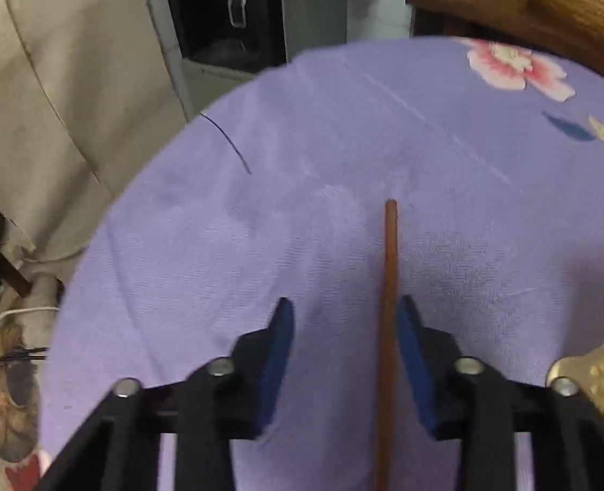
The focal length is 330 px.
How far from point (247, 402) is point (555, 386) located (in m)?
0.08

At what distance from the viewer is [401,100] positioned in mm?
240

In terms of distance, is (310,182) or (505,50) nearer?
(310,182)

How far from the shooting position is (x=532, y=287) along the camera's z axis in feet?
0.50

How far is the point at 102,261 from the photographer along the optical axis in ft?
0.64

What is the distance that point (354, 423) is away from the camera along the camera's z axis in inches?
5.21

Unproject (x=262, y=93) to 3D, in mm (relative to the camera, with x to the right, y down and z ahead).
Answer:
(-36, -126, 256)

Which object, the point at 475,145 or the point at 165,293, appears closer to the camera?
the point at 165,293

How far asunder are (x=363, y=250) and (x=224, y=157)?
12.0 cm

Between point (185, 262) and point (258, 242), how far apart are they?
45mm

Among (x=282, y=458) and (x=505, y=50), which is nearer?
(x=282, y=458)

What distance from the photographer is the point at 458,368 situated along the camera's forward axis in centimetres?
7.4

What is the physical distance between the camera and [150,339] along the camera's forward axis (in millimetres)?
163

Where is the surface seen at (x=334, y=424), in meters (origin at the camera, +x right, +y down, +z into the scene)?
(0.012, 0.081, 0.133)

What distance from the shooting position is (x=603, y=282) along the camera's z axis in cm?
14.2

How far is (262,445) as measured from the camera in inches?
5.16

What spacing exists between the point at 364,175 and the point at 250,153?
81mm
